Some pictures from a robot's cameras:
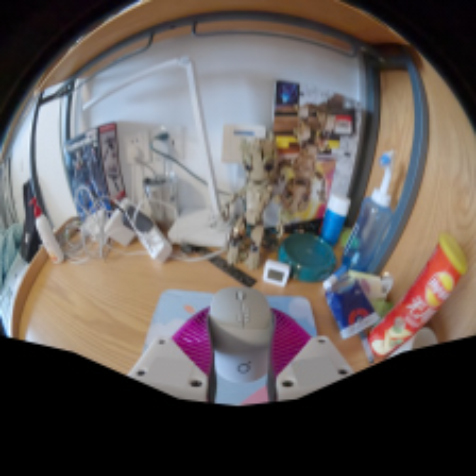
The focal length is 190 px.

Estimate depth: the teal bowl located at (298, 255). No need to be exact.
Somewhere near 0.36 m.
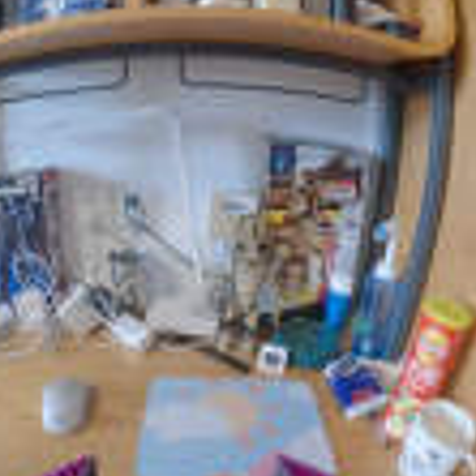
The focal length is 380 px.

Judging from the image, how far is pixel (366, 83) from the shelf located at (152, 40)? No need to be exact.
They're about 0.41 m apart.
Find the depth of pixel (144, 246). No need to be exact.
Roughly 0.76 m.
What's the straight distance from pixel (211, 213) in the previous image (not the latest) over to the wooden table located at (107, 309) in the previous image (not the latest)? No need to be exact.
It comes to 0.34 m.
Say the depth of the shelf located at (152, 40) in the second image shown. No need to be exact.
Around 0.51 m.
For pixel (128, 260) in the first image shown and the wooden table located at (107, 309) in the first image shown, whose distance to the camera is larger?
Pixel (128, 260) in the first image shown, by depth.
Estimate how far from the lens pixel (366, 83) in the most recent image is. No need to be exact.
Approximately 0.67 m.
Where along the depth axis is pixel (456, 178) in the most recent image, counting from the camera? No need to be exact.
Somewhere near 0.48 m.
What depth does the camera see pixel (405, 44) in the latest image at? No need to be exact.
Pixel (405, 44) in the latest image sits about 0.41 m away.
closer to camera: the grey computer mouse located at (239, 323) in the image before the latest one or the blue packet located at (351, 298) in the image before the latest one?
The grey computer mouse is closer to the camera.
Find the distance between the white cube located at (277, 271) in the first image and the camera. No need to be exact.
0.32 m, roughly.
